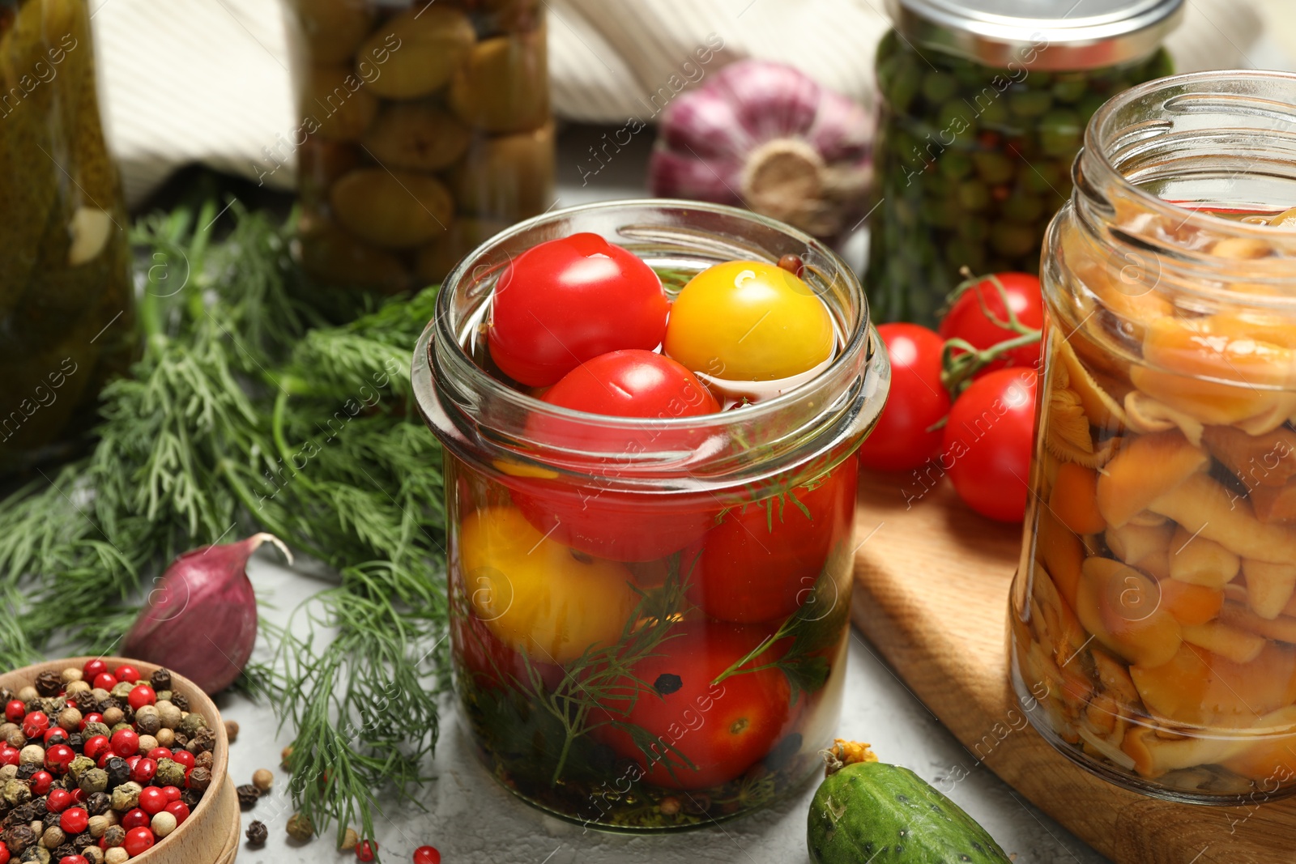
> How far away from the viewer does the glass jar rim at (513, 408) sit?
It's 33.6 centimeters away.
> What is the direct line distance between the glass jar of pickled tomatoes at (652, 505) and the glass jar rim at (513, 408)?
My estimate is 2.8 centimeters.
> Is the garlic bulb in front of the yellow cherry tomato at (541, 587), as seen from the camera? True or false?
False.
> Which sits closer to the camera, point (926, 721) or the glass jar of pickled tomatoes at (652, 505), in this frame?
The glass jar of pickled tomatoes at (652, 505) is in front.
